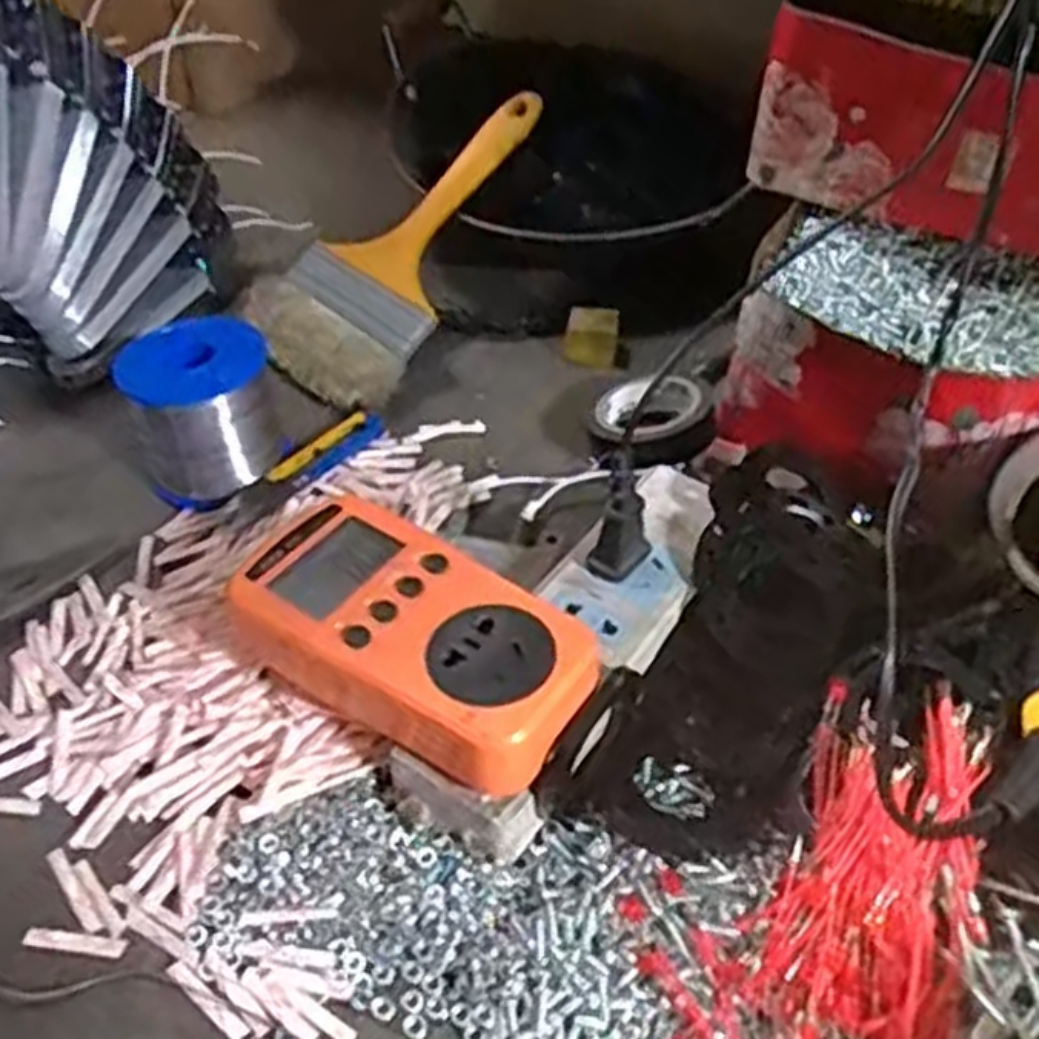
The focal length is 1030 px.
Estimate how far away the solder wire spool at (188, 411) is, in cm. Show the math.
Opposite edges: (175, 322), (235, 495)
Real size parallel to the image plane ≈ 8.5 cm
Size in the image = sqrt((235 - 175)^2 + (495 - 322)^2) = 183 px
Depth = focal length * real size / size in the image = 1030 * 8.5 / 183 = 47.8 cm
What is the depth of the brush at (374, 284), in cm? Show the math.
Opposite edges: (240, 315), (542, 100)
Real size parallel to the image plane ≈ 20.1 cm
Size in the image = sqrt((542 - 240)^2 + (315 - 100)^2) = 371 px
Depth = focal length * real size / size in the image = 1030 * 20.1 / 371 = 55.8 cm
